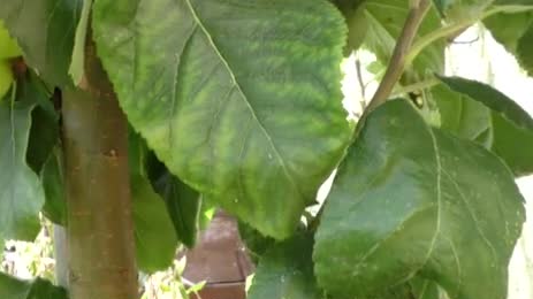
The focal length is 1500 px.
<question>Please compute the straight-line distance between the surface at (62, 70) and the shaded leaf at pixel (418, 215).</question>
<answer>142 millimeters</answer>
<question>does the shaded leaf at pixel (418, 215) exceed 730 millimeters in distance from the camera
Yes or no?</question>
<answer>no</answer>
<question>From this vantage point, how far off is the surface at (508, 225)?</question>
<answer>547 millimeters</answer>
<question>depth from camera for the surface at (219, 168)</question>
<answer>509 millimeters</answer>
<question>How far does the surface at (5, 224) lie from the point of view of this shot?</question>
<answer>592 millimeters</answer>
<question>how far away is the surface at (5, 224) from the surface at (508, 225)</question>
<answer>194 millimeters</answer>
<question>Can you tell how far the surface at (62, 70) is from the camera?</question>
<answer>560 millimeters</answer>
